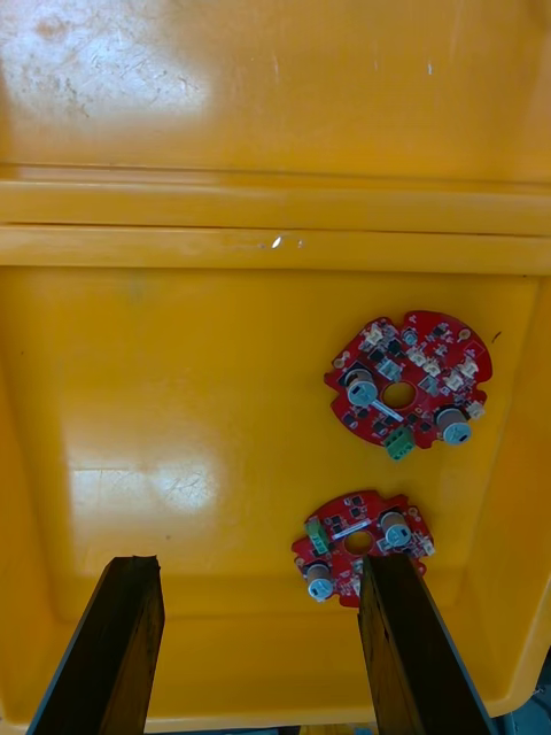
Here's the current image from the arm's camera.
Find the depth of the spot at (529, 309). No need to be exact.
Answer:
The camera is 254 millimeters from the spot at (529, 309).
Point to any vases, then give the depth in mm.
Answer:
I don't see the vases anywhere in the frame.
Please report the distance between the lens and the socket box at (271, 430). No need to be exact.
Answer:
I'd need a view that shows the socket box, and this one doesn't.
What distance separates the yellow bin at (172, 346) from the camera? No need to be exact.
Answer:
Depth: 251 millimeters.
What's the depth of the spot at (239, 157) in this frame? No need to be exact.
Answer:
Close to 218 millimeters.
